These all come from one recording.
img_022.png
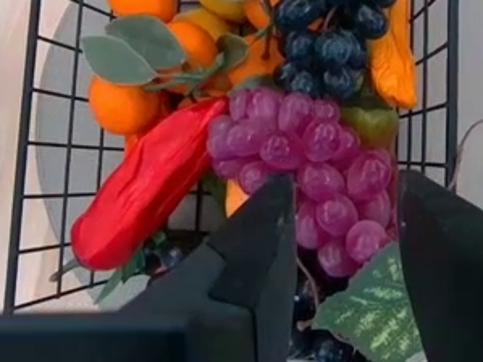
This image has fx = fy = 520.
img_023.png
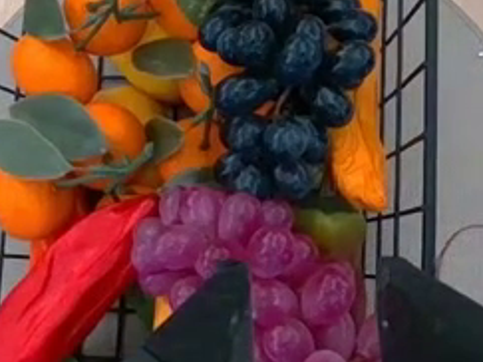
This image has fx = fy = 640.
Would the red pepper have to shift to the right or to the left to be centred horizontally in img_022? Right.
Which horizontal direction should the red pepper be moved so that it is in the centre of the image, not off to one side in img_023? Right.
